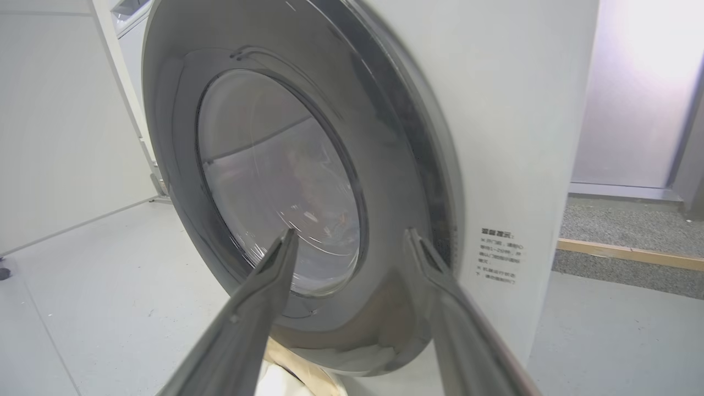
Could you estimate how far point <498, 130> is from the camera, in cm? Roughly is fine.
Roughly 18 centimeters from the viewpoint.
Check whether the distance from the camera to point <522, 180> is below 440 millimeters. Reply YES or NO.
YES
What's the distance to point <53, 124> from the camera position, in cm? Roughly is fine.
Somewhere near 152 centimeters.
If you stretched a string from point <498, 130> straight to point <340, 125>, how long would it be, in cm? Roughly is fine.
Looks like 12 centimeters.
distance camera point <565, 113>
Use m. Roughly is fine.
Roughly 0.16 meters from the viewpoint.
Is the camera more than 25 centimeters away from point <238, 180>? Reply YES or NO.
YES
